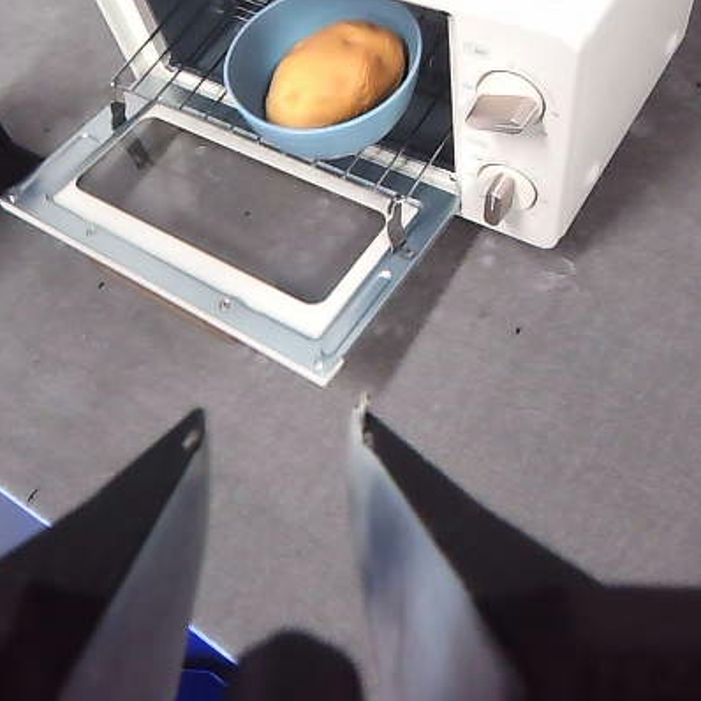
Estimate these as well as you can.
### Where do I need to move, side to side and up and down, to be pointing at the tan potato?
0.033 m to the right / 0.016 m up

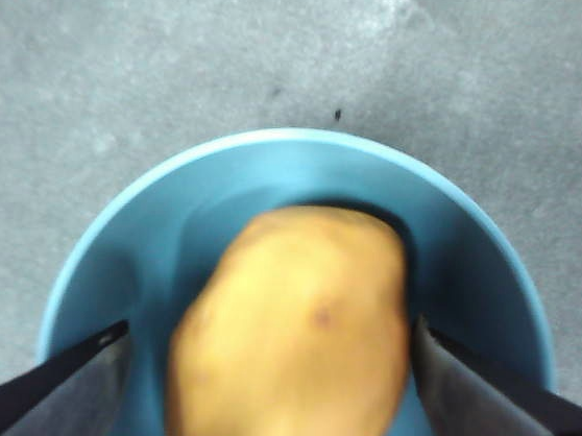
### Where do I need to move, side to side and up and down, to be pointing at the blue bowl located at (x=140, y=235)?
0.036 m to the left / 0.028 m up

